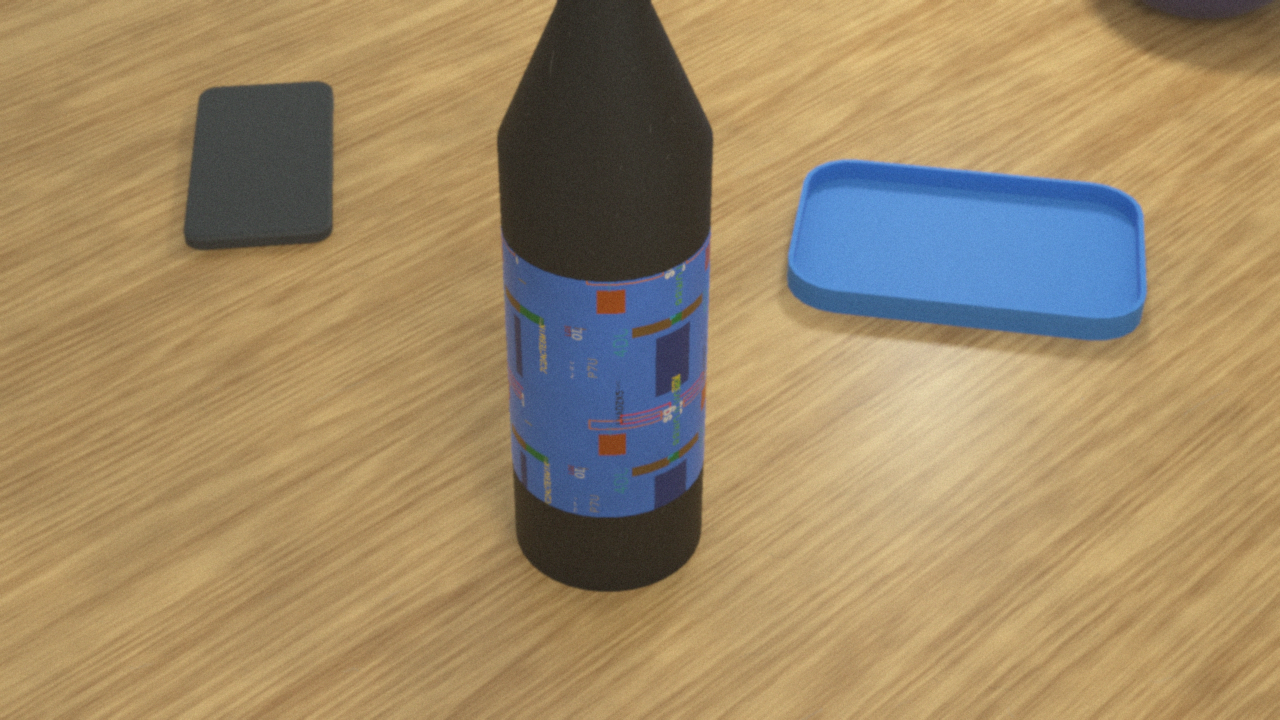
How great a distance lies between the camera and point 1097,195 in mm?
981

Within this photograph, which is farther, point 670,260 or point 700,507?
point 700,507

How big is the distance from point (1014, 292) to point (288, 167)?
37.1 cm

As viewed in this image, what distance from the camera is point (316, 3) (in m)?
1.157

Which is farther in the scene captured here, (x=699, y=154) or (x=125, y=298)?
(x=125, y=298)

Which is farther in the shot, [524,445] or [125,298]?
[125,298]

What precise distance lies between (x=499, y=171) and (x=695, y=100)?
0.240ft

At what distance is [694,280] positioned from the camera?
69.6 cm

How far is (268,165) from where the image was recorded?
1.000m

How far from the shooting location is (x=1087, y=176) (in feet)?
3.310

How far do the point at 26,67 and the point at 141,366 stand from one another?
0.298 m

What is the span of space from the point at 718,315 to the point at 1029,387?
0.483 feet

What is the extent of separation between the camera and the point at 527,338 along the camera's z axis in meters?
0.707

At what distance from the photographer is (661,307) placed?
68.9 centimetres

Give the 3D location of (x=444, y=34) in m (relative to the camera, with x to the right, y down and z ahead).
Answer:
(-0.113, -0.188, 1.127)

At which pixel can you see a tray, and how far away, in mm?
[969, 249], 951 mm

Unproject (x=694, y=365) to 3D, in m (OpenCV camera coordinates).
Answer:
(0.020, 0.002, 0.722)

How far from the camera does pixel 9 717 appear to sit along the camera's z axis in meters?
0.715
